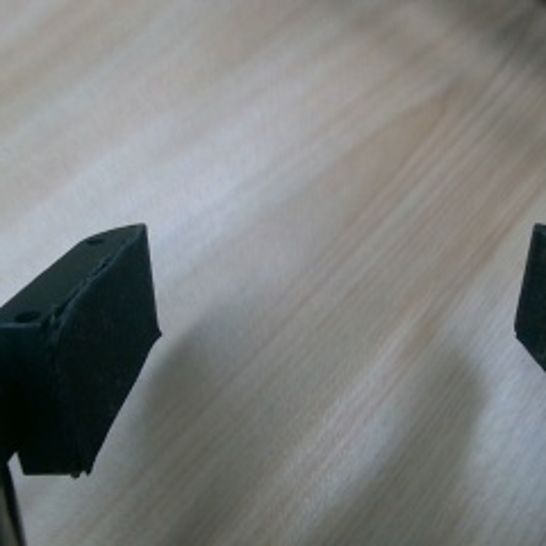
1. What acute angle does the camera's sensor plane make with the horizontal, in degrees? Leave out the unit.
24
